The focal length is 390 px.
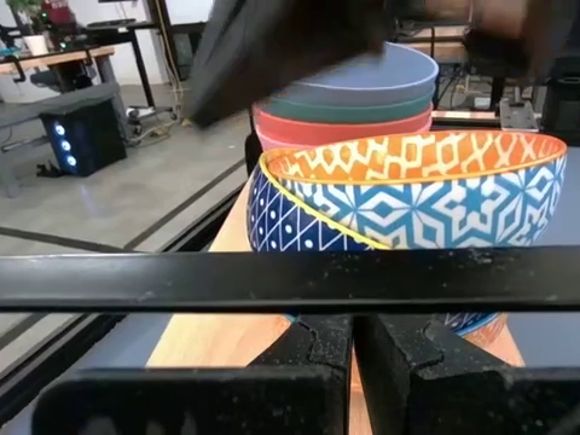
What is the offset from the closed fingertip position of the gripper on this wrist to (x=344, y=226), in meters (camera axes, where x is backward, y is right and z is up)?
(-0.011, 0.000, 0.017)

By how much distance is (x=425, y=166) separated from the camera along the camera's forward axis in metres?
0.21

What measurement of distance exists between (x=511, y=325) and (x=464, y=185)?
0.20m

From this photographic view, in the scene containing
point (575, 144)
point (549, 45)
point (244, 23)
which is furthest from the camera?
point (575, 144)

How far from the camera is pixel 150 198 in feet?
7.53

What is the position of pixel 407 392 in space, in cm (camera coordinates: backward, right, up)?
(-5.9, 1.8, -2.7)

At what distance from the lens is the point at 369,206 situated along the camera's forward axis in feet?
0.38

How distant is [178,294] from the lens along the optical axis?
64mm

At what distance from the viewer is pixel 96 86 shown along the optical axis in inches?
111.72

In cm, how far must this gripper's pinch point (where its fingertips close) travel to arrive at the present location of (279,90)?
9.6

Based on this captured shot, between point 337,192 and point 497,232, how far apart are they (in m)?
0.05

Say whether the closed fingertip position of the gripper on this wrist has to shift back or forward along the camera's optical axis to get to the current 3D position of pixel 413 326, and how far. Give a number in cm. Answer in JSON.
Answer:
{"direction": "back", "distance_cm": 3.9}

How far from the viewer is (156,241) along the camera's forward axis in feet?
6.05

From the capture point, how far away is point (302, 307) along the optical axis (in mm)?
60

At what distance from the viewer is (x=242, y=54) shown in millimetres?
154

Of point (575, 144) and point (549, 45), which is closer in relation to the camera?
point (549, 45)

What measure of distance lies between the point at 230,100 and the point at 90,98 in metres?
2.94

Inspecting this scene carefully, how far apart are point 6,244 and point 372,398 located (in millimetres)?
2324

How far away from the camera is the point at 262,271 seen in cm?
6.5

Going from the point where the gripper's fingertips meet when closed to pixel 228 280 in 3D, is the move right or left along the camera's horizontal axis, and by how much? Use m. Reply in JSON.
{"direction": "left", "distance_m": 0.027}

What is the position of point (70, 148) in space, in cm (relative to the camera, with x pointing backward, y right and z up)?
(-255.3, -138.7, 43.9)

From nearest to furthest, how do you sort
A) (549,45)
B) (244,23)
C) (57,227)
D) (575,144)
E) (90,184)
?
1. (549,45)
2. (244,23)
3. (575,144)
4. (57,227)
5. (90,184)

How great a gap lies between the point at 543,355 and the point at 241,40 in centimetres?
25.6

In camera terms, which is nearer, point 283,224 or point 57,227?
point 283,224

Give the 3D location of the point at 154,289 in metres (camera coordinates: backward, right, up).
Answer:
(-0.065, -0.022, -0.012)

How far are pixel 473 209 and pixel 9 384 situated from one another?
0.954 ft

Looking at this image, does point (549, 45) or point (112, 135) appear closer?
point (549, 45)
